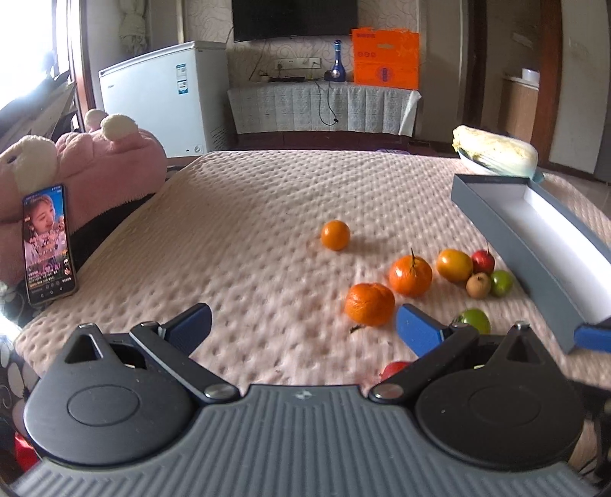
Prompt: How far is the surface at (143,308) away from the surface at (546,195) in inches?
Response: ~23.0 inches

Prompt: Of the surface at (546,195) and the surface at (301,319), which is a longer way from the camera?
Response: The surface at (546,195)

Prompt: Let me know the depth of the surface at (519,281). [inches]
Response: ~9.5 inches

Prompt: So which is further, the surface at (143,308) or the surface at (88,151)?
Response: The surface at (88,151)

